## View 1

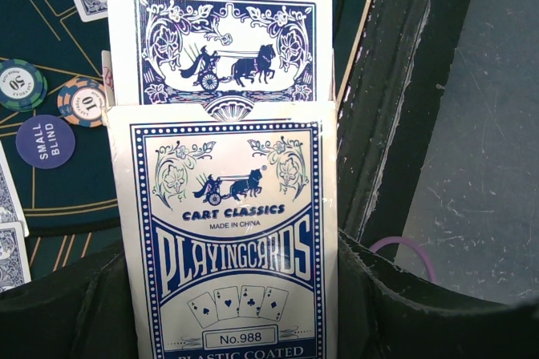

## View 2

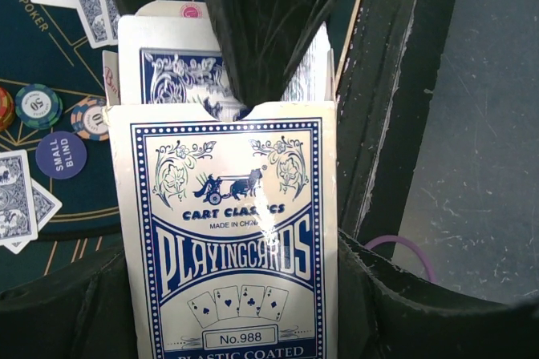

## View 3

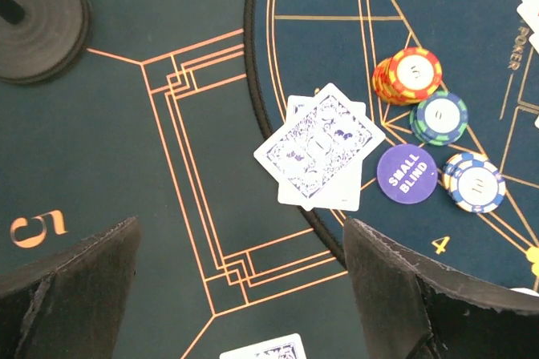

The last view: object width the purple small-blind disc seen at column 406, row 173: 47 mm
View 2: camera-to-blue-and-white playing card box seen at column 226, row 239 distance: 99 mm
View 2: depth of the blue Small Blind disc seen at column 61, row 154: 335 mm
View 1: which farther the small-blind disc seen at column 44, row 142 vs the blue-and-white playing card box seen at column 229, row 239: the small-blind disc
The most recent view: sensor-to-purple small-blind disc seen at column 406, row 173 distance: 268 mm
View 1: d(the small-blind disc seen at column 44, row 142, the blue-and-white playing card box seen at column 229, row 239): 271 mm
